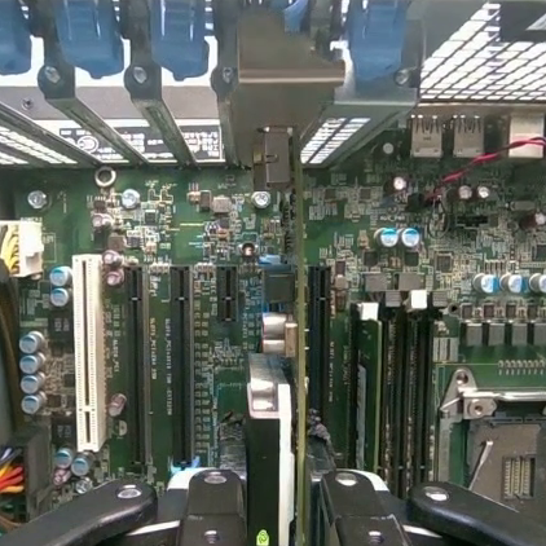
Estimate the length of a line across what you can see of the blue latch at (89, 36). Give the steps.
Physical span ≈ 1.2 cm
Opposite edges: (61, 43), (117, 31)
Apparent span = √((117 - 61)² + (43 - 31)²) = 57 px
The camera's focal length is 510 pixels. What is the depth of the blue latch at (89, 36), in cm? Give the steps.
Distance = focal length × physical span / apparent span = 510 × 1.2 / 57 = 10.7 cm
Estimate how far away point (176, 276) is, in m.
0.227
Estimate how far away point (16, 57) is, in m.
0.110
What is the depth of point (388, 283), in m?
0.231
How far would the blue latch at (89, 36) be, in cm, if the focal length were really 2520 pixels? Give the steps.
Distance = focal length × physical span / apparent span = 2520 × 1.2 / 57 = 53.1 cm
